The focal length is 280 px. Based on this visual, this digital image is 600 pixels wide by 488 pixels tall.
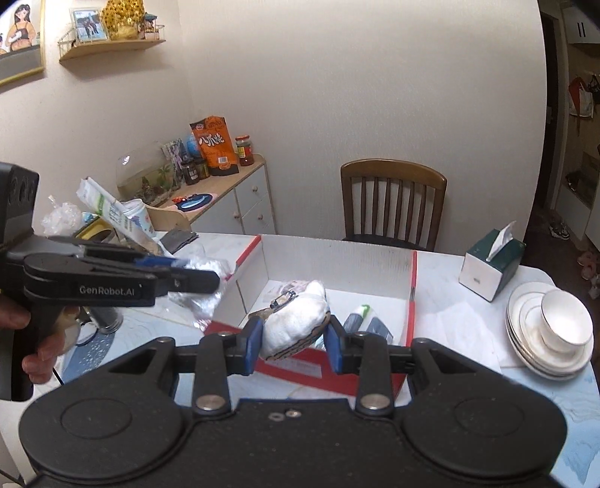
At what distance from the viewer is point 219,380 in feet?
0.217

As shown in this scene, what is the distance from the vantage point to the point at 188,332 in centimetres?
47.0

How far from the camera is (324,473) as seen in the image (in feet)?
0.123

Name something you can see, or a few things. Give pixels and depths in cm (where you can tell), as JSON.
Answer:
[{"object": "white plush brooch", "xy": [296, 325], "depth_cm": 12.8}, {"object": "green-and-white tissue box", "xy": [489, 268], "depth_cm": 40.7}, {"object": "table", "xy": [437, 275], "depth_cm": 51.4}, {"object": "wooden chair", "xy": [392, 201], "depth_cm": 117.3}, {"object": "red box", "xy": [330, 372]}]

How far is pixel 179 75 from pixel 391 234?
1.267 meters

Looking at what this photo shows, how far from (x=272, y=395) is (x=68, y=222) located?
25.09 inches

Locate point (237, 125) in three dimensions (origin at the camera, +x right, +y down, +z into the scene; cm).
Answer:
(-26.5, -61.5, 119.7)

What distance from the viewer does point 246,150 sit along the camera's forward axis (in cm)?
117.9

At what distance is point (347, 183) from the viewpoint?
1.167 metres

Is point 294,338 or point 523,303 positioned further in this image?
point 523,303

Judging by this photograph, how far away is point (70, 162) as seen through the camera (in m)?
0.641

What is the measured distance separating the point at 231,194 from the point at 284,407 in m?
1.013

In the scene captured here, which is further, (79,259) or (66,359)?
(66,359)

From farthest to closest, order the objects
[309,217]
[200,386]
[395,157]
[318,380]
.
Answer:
1. [309,217]
2. [395,157]
3. [318,380]
4. [200,386]

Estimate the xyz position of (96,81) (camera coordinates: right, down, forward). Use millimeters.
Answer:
(-695, -613, 648)

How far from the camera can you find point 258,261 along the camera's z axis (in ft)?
1.696

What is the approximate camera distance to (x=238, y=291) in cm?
45.9

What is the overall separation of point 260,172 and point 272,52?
21.89 inches
